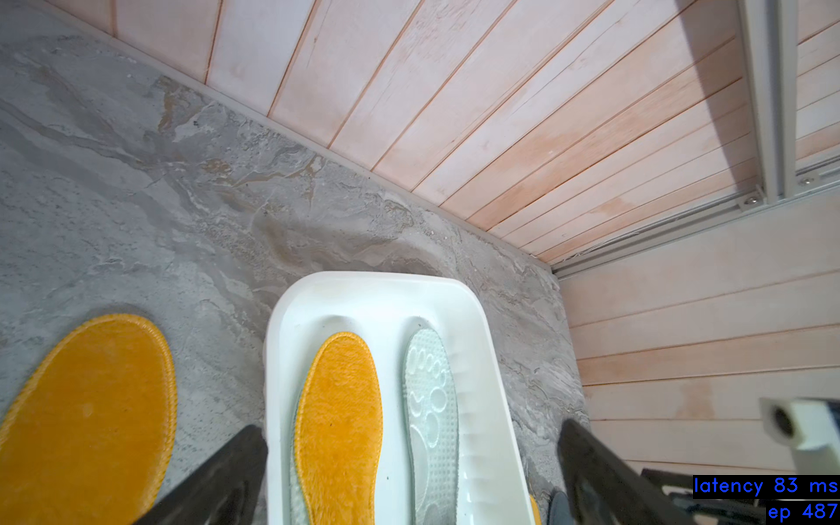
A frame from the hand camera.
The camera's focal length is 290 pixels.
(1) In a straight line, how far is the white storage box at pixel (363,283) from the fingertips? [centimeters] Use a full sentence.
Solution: The fingertips are 17.7 cm from the white storage box at pixel (363,283).
